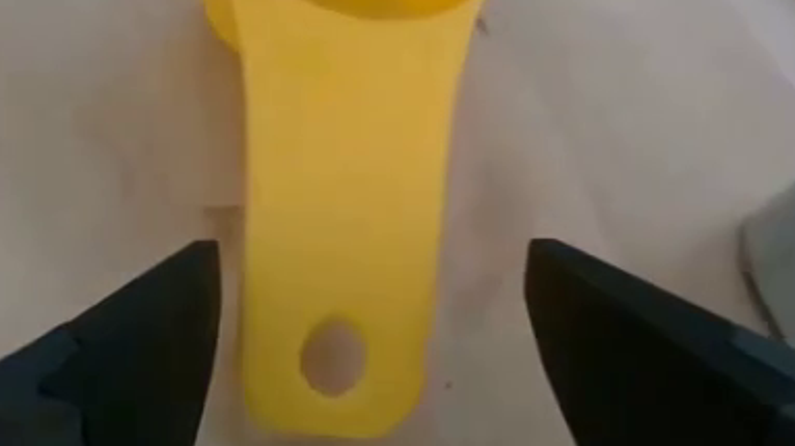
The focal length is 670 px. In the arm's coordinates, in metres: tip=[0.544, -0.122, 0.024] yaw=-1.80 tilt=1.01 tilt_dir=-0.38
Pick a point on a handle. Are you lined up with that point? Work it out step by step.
Handle: pixel (335, 191)
Where the gripper would land if lowered vertically: (370, 266)
Gap right in the picture ≈ -0.007 m
Gap up in the picture ≈ 0.010 m
Picture right, in the arm's axes = (cos(yaw), sin(yaw)) = (cos(-1.80), sin(-1.80)) = (-0.227, -0.974)
Picture up, in the arm's axes = (-sin(yaw), cos(yaw)) = (0.974, -0.227)
Move = gap right · picture right + gap up · picture up = -0.007 · (-0.227, -0.974) + 0.010 · (0.974, -0.227) = (0.011, 0.005) m
Goal = tip + move = (0.544, -0.122) + (0.011, 0.005) = (0.555, -0.117) m
Distance to move = √(0.011² + 0.005²) = 0.012 m
Lined up (within 0.02 m)? 0.012 < 0.02, so yes
